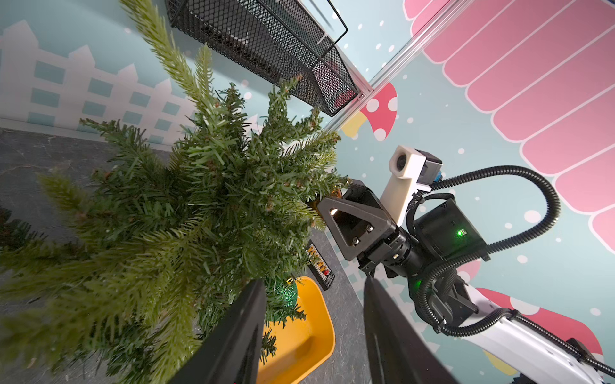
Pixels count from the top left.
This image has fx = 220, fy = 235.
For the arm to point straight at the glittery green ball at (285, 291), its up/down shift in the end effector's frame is 5.3 in down.
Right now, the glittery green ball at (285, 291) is 7.1 in from the gripper tips.
